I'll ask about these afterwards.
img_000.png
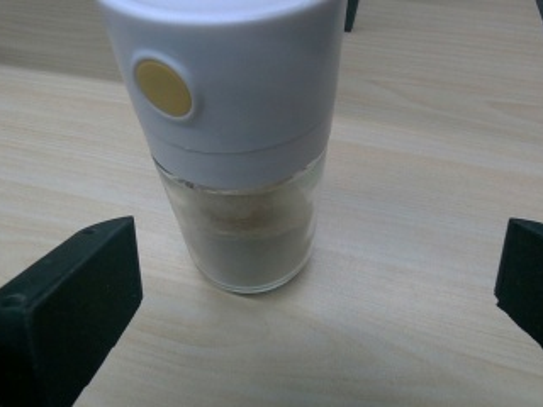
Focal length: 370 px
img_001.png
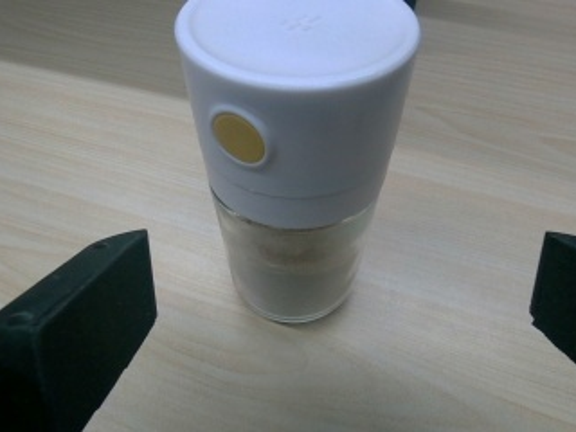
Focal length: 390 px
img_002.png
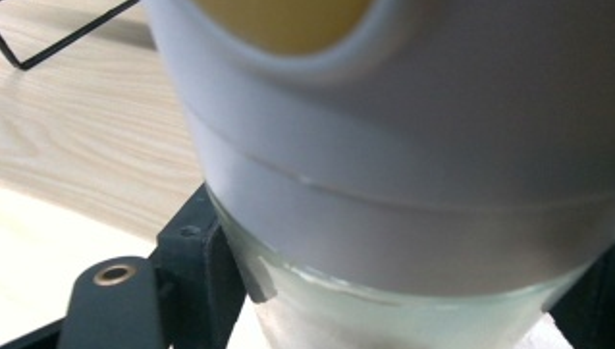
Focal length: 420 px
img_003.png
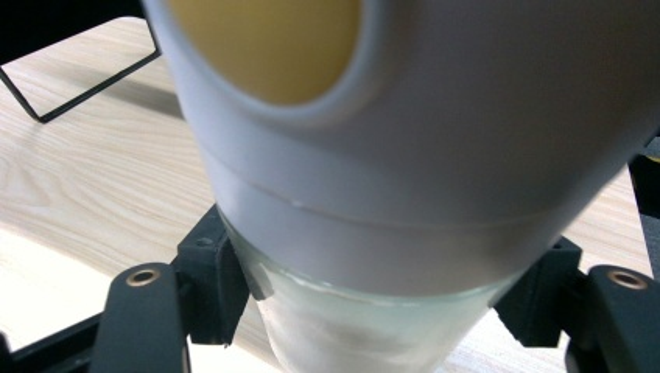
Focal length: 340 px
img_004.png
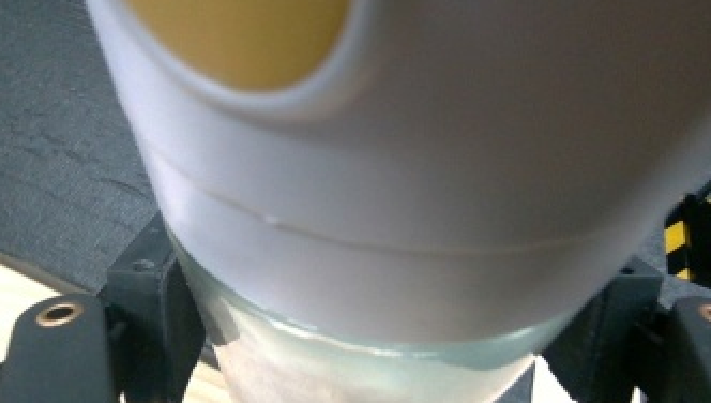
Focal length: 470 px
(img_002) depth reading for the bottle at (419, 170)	0.04 m.
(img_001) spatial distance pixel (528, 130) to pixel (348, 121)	0.29 m.
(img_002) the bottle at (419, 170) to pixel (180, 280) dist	0.05 m.
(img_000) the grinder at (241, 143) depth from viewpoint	0.11 m.
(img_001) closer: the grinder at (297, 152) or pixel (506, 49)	The grinder at (297, 152).
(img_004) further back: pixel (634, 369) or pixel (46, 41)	Pixel (46, 41).
